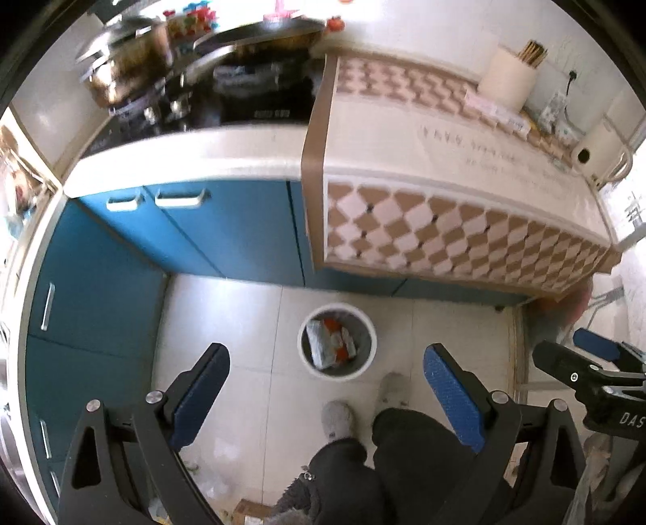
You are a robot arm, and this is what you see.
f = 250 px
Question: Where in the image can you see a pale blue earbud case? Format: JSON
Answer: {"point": null}

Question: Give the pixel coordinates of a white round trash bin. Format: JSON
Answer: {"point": [370, 337]}

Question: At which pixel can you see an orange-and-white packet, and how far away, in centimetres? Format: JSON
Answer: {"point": [339, 335], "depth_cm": 86.2}

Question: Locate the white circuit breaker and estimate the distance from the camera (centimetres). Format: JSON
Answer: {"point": null, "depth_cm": null}

